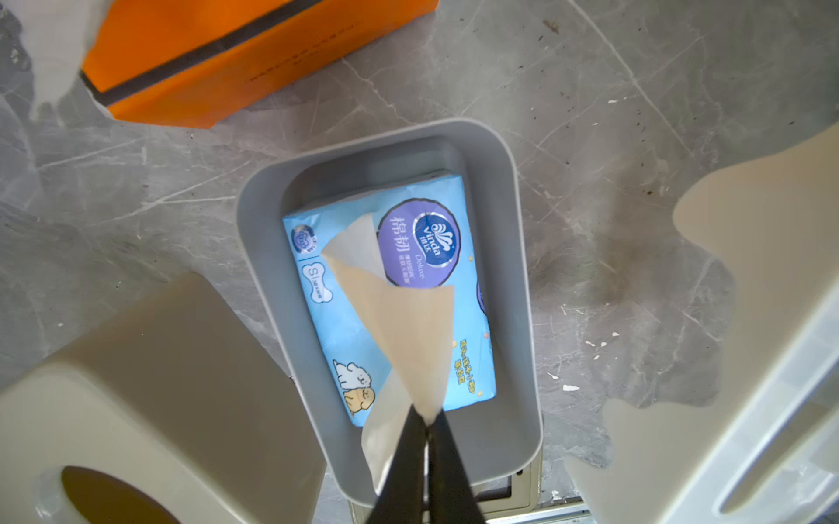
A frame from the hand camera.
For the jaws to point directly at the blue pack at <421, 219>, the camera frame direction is up.
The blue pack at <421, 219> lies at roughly 15.1 centimetres from the camera.
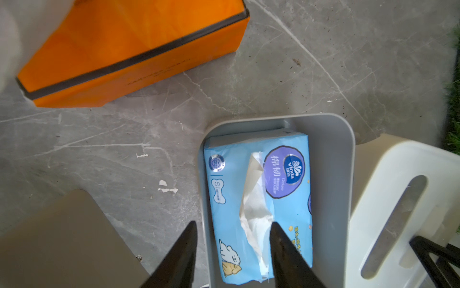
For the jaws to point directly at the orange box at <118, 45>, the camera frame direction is up.
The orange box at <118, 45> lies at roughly 9.8 centimetres from the camera.
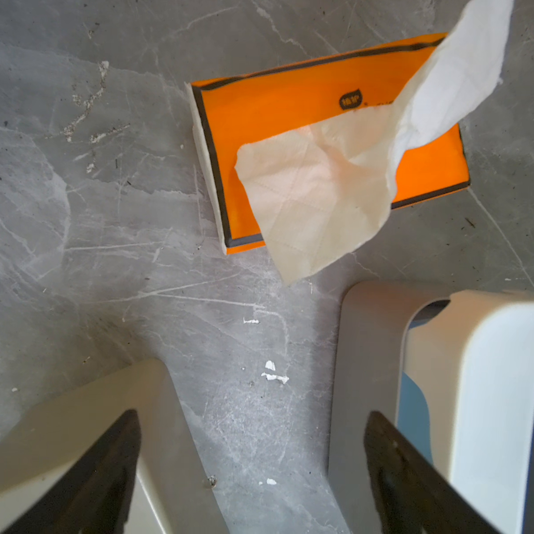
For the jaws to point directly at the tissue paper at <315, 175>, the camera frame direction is up.
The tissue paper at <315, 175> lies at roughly 13.7 centimetres from the camera.
